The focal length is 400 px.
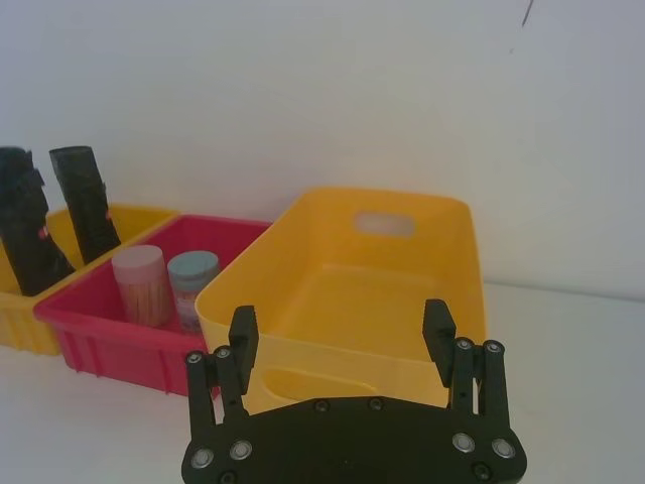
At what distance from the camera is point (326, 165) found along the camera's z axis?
0.527 m

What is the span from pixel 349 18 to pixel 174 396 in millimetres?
420

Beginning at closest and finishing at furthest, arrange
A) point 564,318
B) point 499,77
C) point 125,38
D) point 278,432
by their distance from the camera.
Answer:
point 278,432 → point 499,77 → point 564,318 → point 125,38

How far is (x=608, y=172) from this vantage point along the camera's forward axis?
43.5cm

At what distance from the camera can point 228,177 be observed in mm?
575

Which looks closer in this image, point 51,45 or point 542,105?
point 542,105

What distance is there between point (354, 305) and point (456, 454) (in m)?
0.370

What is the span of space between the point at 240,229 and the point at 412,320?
9.75 inches

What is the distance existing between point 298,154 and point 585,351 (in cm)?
40.2

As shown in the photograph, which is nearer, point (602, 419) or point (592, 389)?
point (602, 419)

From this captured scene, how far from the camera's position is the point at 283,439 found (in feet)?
0.349

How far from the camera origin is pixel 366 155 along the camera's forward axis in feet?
1.658

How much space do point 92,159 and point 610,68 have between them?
1.904ft

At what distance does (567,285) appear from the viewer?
0.508 meters

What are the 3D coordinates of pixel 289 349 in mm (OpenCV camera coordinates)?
(-22, 68, 252)

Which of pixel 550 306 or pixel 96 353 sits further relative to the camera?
pixel 550 306

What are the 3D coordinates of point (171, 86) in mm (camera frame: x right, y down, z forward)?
(-205, -210, 530)

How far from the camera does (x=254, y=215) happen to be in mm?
588

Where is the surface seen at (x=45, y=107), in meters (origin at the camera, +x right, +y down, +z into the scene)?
(-0.430, -0.207, 0.605)

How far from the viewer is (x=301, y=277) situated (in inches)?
19.52

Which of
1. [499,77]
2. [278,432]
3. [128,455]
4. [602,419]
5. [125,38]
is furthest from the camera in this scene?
[125,38]

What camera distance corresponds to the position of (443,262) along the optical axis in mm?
494

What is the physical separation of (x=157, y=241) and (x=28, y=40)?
358mm
